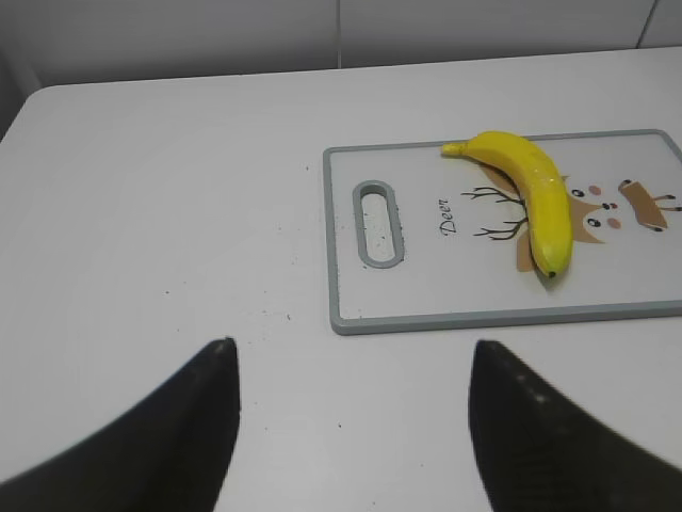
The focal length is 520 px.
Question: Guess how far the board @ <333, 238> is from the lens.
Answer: 48.5 centimeters.

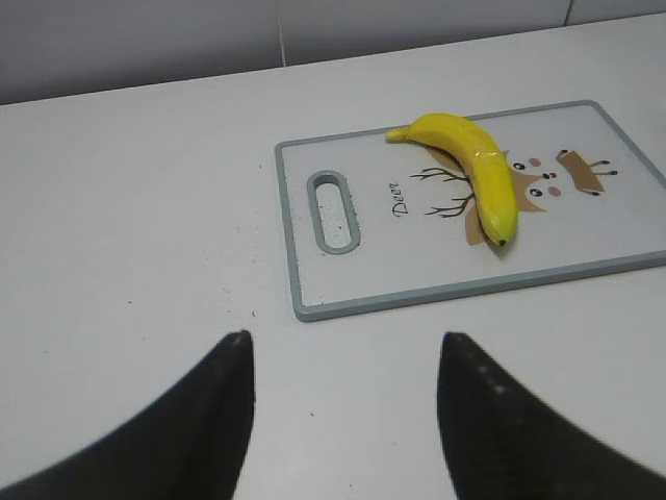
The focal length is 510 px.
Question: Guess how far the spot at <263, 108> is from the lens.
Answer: 62.3 centimeters.

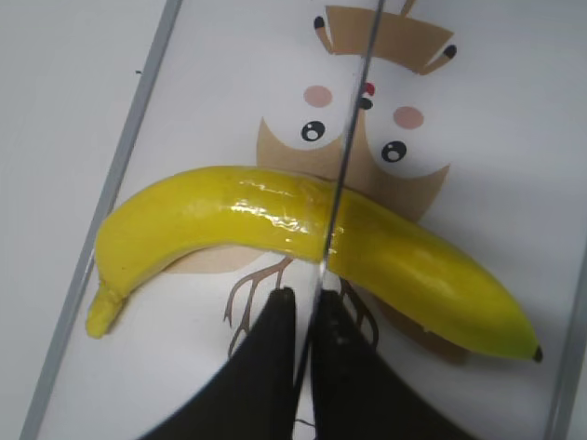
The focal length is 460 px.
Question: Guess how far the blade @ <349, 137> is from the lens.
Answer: 21.0 centimeters.

